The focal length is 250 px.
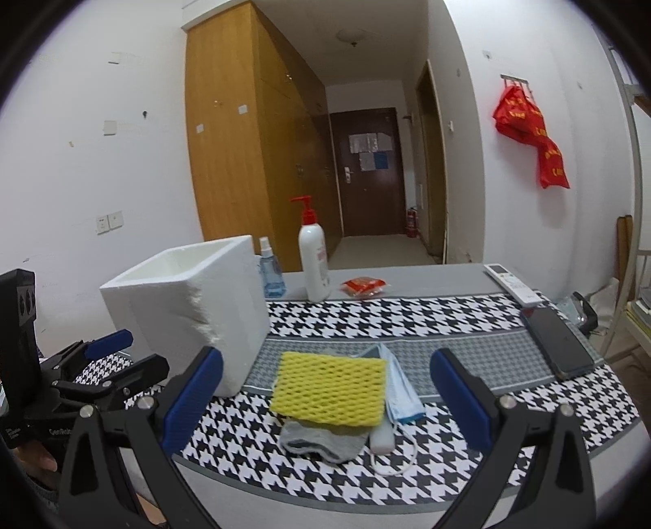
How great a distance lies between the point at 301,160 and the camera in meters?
2.070

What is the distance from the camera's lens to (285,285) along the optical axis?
0.581m

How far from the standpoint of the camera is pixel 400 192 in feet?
11.751

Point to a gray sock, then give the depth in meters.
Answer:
(321,441), 0.188 meters

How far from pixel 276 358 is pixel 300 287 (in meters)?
0.240

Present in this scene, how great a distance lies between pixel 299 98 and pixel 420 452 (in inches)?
105.47

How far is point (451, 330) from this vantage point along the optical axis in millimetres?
334

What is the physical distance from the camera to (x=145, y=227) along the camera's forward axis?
3.710 ft

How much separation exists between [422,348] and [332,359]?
14.4 centimetres

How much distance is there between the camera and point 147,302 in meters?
0.220

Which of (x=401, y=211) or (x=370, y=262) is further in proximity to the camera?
(x=401, y=211)

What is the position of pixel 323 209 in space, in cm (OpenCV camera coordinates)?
(-3.1, -78.3, 283.8)

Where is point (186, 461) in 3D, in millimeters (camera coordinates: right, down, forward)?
(-145, 191, 174)

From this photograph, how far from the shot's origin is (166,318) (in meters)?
0.225

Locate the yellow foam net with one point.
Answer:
[329, 390]

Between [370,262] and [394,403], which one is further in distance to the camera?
[370,262]

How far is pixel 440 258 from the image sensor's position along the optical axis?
2624mm

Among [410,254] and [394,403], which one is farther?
[410,254]

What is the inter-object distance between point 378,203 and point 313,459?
12.675 ft
